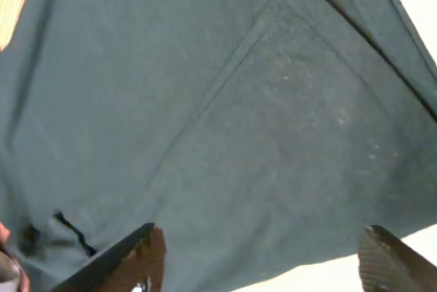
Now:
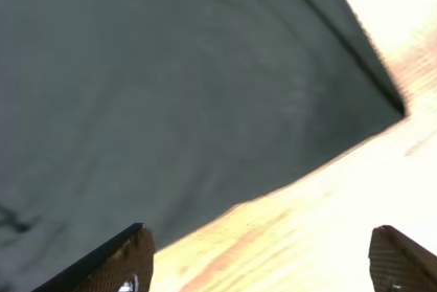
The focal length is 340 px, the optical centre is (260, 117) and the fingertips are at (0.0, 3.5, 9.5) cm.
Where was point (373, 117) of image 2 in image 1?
out of view
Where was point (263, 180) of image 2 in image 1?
[328, 243]
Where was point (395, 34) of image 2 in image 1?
out of view
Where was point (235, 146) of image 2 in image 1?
[301, 204]
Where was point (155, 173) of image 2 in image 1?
[216, 219]
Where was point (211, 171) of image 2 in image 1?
[273, 226]
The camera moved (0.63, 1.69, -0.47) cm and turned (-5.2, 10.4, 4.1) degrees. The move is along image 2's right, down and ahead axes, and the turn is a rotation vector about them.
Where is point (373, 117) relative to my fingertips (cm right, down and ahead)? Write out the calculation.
Match in image 1: out of view, so can't triangulate
Depth by eye ≈ 20.0 cm
Right of the camera = (x − centre x) × depth ÷ focal length = (373 − 260) × 20.0 ÷ 340 = 6.6 cm
Down from the camera = (y − centre y) × depth ÷ focal length = (117 − 117) × 20.0 ÷ 340 = 0.0 cm
From the fingertips = (right, down, depth) − fingertips = (6.6, 0.0, 20.0) − (0.0, 3.5, 9.5) = (6.6, -3.5, 10.5) cm
Between the fingers? no
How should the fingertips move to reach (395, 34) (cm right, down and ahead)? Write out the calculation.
Match in image 1: out of view, so can't triangulate
Depth by eye ≈ 18.0 cm
Right of the camera = (x − centre x) × depth ÷ focal length = (395 − 260) × 18.0 ÷ 340 = 7.1 cm
Down from the camera = (y − centre y) × depth ÷ focal length = (34 − 117) × 18.0 ÷ 340 = -4.4 cm
From the fingertips = (right, down, depth) − fingertips = (7.1, -4.4, 18.0) − (0.0, 3.5, 9.5) = (7.1, -7.9, 8.5) cm
Between the fingers? no
